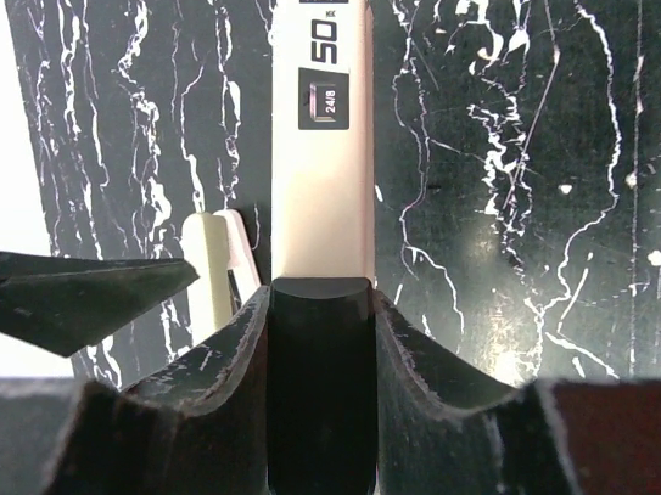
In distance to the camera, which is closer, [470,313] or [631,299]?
[631,299]

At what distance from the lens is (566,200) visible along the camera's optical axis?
0.738 feet

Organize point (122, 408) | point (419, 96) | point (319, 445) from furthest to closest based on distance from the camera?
point (419, 96) > point (319, 445) > point (122, 408)

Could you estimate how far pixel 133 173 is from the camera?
0.433 meters

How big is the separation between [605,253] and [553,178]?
0.042 m

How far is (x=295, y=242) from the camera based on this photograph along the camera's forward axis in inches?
5.37

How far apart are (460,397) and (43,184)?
0.598 meters

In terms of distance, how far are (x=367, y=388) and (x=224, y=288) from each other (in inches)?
8.59

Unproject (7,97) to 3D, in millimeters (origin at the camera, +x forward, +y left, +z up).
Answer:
(551, 379, 176)

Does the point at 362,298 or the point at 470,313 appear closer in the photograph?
the point at 362,298

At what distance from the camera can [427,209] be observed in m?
0.269

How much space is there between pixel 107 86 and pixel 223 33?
0.527 feet

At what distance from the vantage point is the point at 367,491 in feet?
0.419

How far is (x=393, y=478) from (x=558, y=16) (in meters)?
0.209

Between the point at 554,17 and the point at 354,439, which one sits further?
the point at 554,17

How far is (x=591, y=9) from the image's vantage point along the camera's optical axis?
8.05 inches

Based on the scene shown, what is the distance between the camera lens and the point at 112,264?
20.8 centimetres

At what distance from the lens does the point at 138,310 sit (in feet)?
0.747

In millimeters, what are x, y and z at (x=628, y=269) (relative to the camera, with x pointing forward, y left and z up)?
(215, -136, -10)

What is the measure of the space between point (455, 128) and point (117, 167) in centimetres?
33.1

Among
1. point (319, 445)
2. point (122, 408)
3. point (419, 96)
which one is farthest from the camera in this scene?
point (419, 96)

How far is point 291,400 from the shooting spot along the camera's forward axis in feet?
0.410

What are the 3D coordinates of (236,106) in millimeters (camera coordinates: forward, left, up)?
(340, 67, 101)
